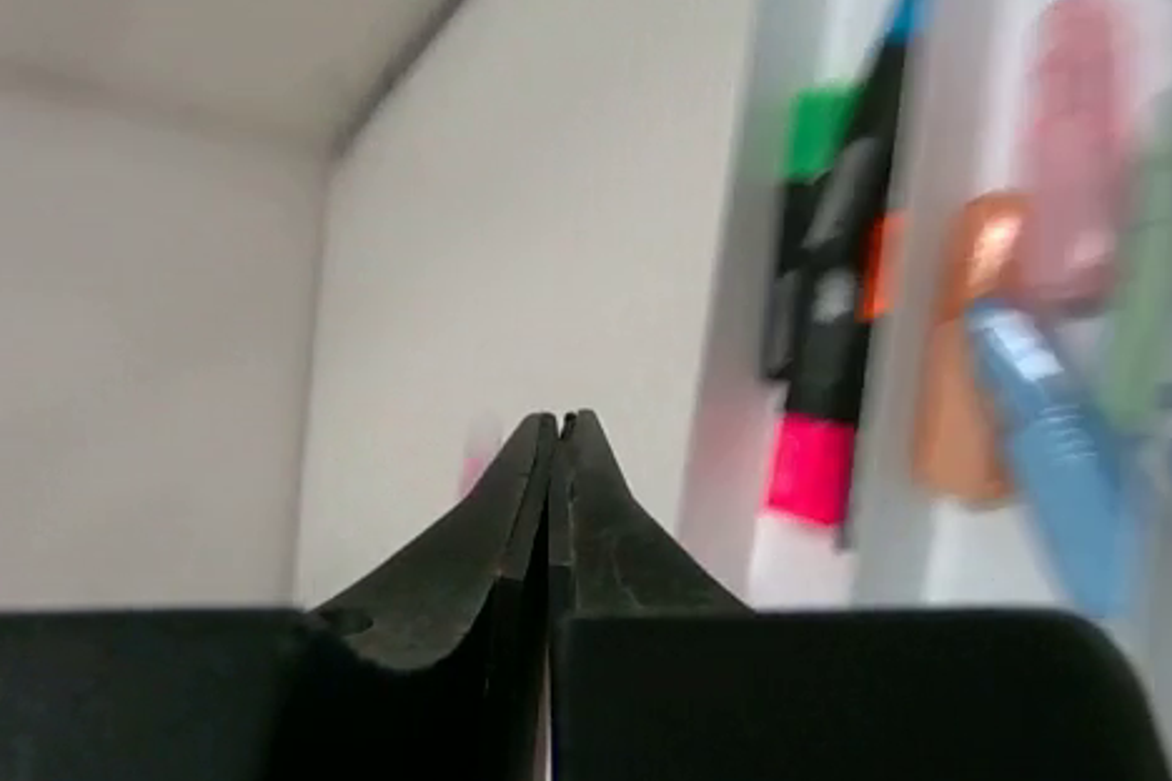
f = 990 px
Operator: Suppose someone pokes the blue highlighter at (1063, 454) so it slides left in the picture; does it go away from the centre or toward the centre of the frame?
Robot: toward the centre
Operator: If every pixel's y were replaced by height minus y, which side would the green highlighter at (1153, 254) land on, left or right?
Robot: right
